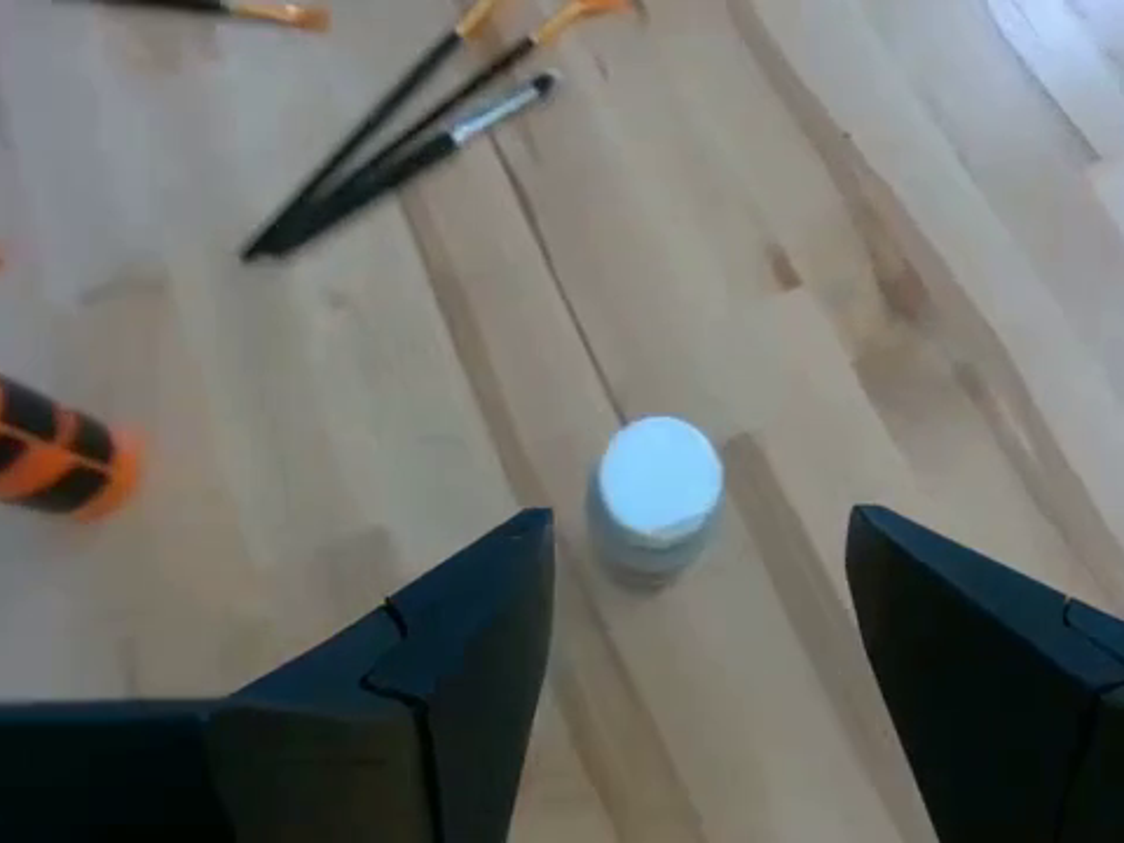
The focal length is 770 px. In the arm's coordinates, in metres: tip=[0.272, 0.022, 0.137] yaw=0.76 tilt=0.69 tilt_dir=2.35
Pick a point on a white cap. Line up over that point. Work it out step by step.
White cap: pixel (659, 467)
Spot straight below the gripper: (686, 621)
Error right in the image ≈ -0.009 m
Error up in the image ≈ 0.025 m
Image right, in the arm's axes = (cos(yaw), sin(yaw)) = (cos(0.76), sin(0.76)) = (0.725, 0.689)
Image up, in the arm's axes = (-sin(yaw), cos(yaw)) = (-0.689, 0.725)
Move = error right × image right + error up × image up = -0.009 × (0.725, 0.689) + 0.025 × (-0.689, 0.725) = (-0.024, 0.012) m
Target = tip + move = (0.272, 0.022) + (-0.024, 0.012) = (0.248, 0.034) m
Distance to move = √((-0.024)² + 0.012²) = 0.027 m
Already lined up (within 0.02 m)? 0.027 ≥ 0.02, so no
